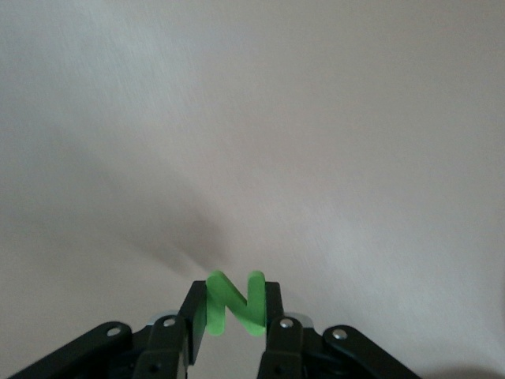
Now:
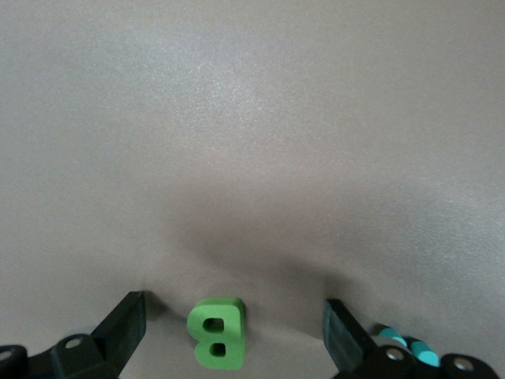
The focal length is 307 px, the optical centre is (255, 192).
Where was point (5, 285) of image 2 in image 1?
out of view
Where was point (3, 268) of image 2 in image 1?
out of view
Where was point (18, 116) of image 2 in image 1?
out of view
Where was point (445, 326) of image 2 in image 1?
[3, 108]
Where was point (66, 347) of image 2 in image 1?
on the gripper
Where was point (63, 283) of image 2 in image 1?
out of view
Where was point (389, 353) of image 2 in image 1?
on the gripper
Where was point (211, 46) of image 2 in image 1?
out of view
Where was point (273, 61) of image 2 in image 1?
out of view
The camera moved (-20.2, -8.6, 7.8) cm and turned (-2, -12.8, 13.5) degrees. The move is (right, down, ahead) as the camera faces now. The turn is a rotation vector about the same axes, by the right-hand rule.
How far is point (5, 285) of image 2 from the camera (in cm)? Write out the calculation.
Same point in image 1: out of view, so can't triangulate
Depth ≈ 15.2 cm
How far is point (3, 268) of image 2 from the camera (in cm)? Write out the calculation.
Same point in image 1: out of view, so can't triangulate
Depth ≈ 15.1 cm
